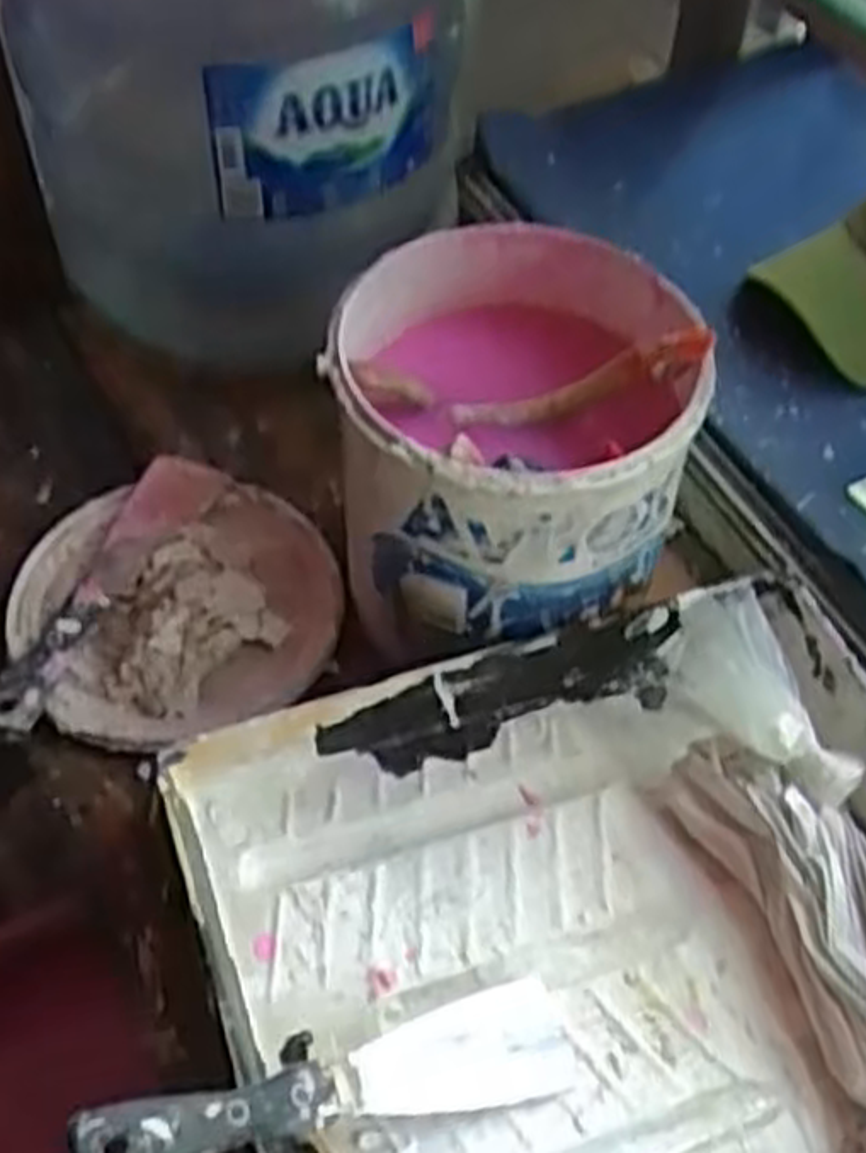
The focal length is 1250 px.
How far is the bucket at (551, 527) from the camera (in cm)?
65.1
